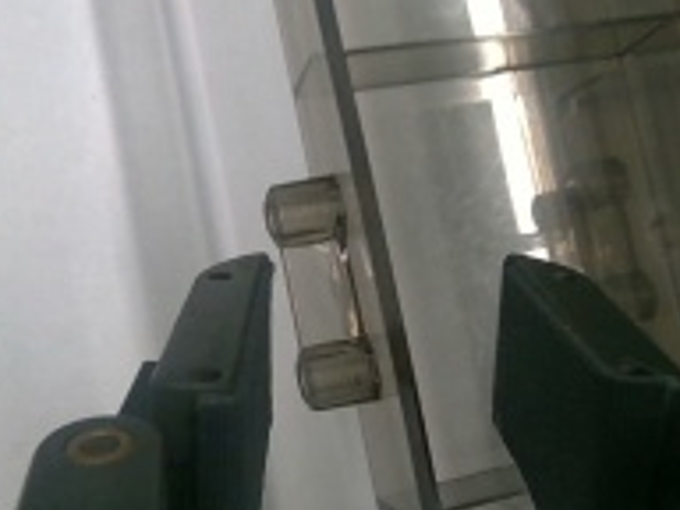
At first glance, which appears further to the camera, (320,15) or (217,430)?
(320,15)

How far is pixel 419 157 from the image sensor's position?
175 millimetres

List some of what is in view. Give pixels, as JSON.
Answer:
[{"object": "small clear drawer handle", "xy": [327, 295]}]

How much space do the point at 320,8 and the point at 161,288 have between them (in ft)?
0.227

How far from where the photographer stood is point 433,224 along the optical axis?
0.174 metres

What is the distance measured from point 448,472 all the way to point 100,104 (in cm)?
10.6

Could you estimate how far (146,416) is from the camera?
0.234 feet

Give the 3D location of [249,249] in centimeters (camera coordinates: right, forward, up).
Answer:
(-1.9, 16.1, 0.1)

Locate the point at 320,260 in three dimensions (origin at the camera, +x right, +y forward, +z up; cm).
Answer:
(-0.3, 9.8, -0.1)

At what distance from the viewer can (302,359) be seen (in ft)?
0.310

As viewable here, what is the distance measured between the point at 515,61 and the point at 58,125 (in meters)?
0.105

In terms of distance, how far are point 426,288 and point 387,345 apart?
0.245 ft

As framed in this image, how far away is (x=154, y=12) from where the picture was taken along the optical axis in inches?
6.44

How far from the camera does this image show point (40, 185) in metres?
0.150

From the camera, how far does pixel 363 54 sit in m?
0.175

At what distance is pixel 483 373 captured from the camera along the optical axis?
0.171 m

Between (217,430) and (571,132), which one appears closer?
(217,430)

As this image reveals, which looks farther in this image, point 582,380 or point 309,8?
point 309,8
